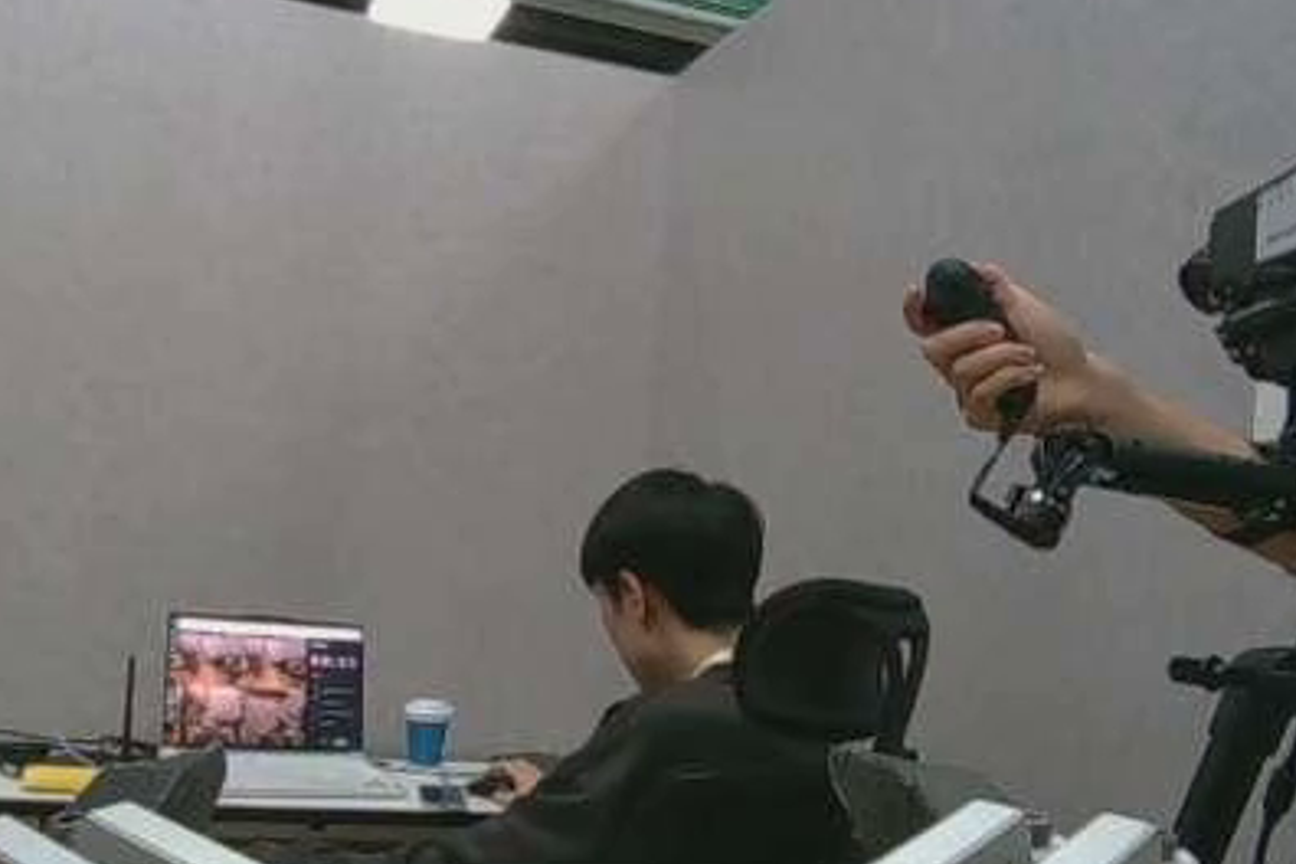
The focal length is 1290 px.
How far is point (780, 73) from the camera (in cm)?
230.9
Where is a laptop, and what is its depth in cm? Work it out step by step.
Position in the image: (270, 688)
Endpoints: (165, 706), (361, 706)
Size in the image = 361 - 165 = 196 px
Real size ≈ 34.3 cm
Depth = focal length × real size / size in the image = 1290 × 34.3 / 196 = 225.7 cm
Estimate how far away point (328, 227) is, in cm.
251.0
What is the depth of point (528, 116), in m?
2.647
